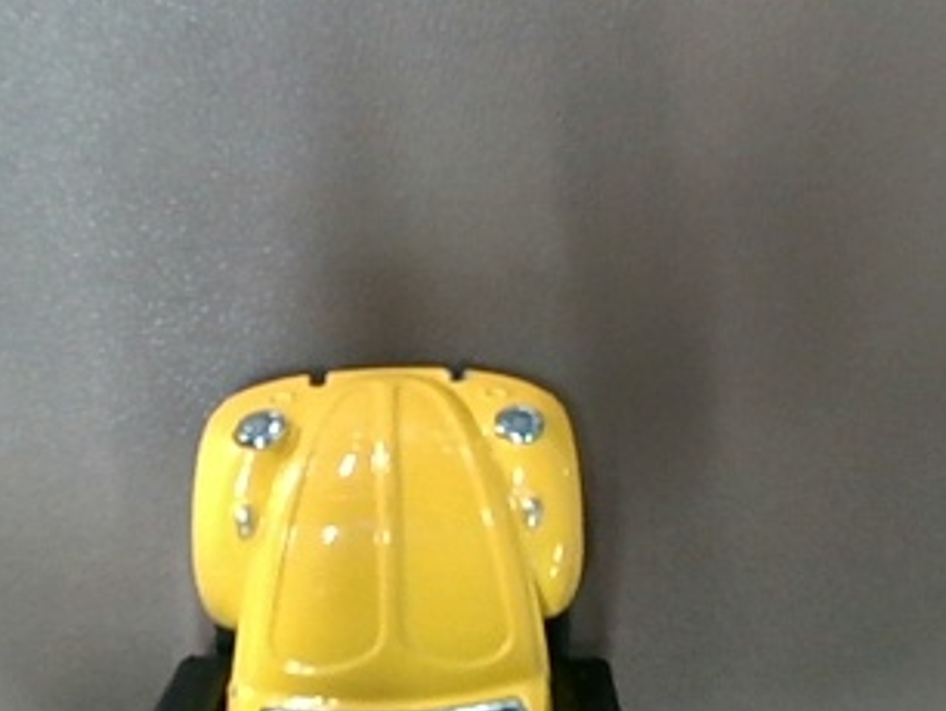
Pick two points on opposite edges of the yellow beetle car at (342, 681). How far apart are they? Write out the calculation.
True span: about 3.3 cm
Endpoints: (233, 681), (545, 681)
Span in pixels = 545 - 233 = 312 px
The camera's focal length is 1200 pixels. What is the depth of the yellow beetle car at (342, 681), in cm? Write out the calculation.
Depth = focal length * true span / span in pixels = 1200 * 3.3 / 312 = 12.7 cm
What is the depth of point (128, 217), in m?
0.151
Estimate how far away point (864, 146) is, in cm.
15.5
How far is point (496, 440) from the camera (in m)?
0.137
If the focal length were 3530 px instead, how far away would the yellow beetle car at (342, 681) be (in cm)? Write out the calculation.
Depth = focal length * true span / span in pixels = 3530 * 3.3 / 312 = 37.3 cm
